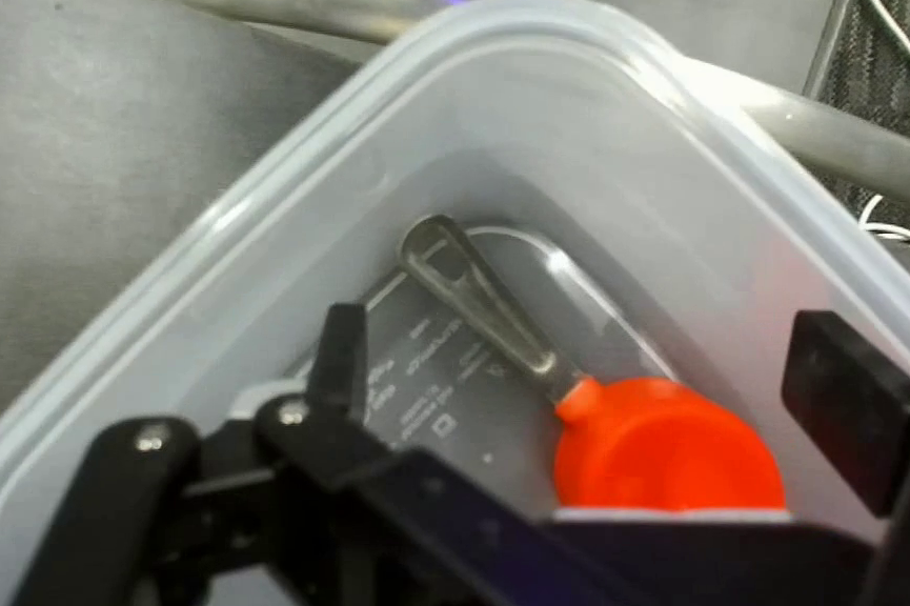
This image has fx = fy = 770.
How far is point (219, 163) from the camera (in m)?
0.227
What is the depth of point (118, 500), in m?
0.093
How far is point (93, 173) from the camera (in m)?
0.227
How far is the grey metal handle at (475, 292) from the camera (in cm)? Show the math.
Physical size ≈ 6.4 cm
Edge pixels: (411, 228), (573, 390)
Size in the image = √((573 − 411)² + (390 − 228)²) = 229 px
Distance from the camera = focal length × physical size / size in the image = 770 × 6.4 / 229 = 21.5 cm
